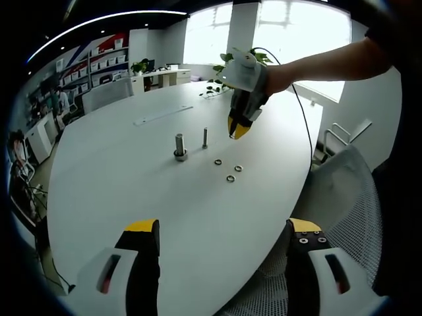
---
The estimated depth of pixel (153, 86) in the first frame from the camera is 2728 millimeters.
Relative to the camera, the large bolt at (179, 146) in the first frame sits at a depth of 314 millimeters.
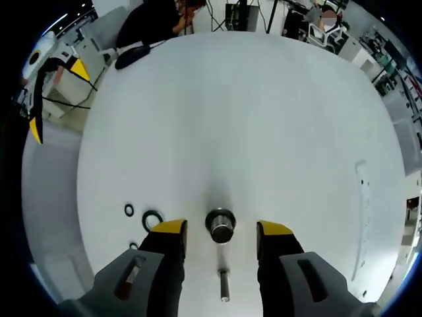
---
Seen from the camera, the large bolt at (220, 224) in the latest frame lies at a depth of 103 millimeters.
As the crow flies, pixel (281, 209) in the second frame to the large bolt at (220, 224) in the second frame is 105 millimeters.
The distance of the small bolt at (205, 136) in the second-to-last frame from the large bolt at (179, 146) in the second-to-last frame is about 82 millimeters.
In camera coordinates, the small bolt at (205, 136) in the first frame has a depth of 364 millimeters.
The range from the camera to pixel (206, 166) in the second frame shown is 182 millimeters.
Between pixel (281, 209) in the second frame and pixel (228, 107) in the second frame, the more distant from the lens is pixel (228, 107) in the second frame.
